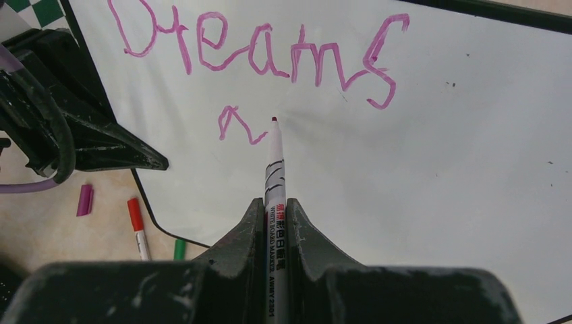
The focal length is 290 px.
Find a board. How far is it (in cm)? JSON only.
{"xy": [415, 94], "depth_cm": 15.2}
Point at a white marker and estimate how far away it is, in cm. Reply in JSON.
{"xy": [274, 194], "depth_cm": 13.3}
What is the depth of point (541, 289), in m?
0.246
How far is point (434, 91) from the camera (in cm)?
14.8
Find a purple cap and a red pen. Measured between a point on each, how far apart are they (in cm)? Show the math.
Purple cap: pixel (86, 195), depth ≈ 37.7 cm
Red pen: pixel (131, 202), depth ≈ 36.9 cm
Gap in the image plane ≈ 6.5 cm
Depth gap = 37.7 − 36.9 = 0.8 cm
Straight-line distance = √(gap in the image plane² + depth gap²) = √(6.5² + 0.8²) = 6.5 cm
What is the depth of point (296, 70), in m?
0.160
